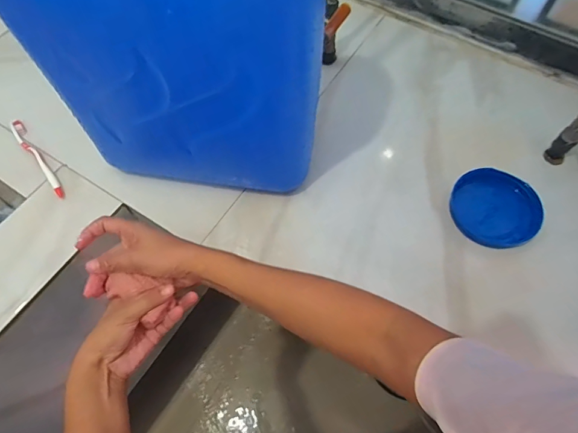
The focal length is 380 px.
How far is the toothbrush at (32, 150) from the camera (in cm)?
60.6
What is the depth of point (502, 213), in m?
0.551
